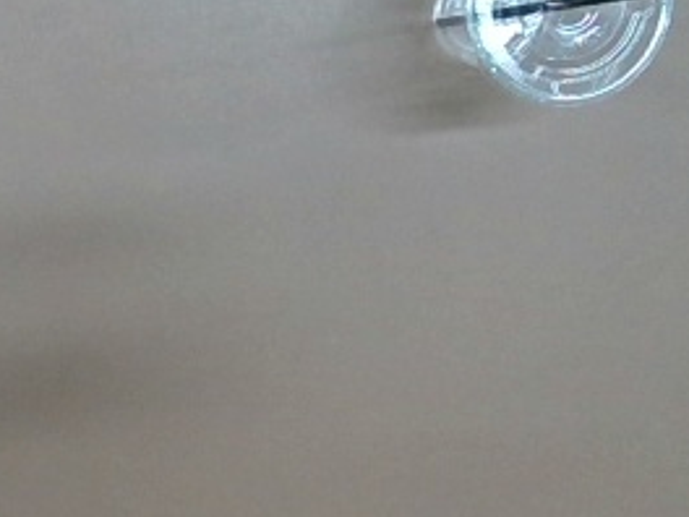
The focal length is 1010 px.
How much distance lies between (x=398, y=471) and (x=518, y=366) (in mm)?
102

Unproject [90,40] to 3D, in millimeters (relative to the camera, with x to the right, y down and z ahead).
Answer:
(-153, -131, 588)

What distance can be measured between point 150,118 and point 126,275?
98 millimetres

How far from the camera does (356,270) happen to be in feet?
2.105

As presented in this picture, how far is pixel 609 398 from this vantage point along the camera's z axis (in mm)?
685

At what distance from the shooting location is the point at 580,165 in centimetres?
65.3

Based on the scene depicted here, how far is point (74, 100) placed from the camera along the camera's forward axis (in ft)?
1.947

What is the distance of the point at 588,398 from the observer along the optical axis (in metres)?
0.683

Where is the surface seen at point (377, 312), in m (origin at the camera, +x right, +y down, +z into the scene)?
(0.018, 0.033, 0.649)

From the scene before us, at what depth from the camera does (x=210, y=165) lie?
0.615 m

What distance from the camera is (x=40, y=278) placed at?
61.0 cm

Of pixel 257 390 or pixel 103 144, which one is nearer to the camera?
pixel 103 144

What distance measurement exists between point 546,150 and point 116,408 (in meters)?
0.314

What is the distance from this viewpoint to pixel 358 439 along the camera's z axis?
66.3cm

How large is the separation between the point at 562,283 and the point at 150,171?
26.9cm

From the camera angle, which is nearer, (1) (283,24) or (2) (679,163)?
(1) (283,24)

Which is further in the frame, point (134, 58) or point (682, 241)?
point (682, 241)

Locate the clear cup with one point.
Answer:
(554,3)
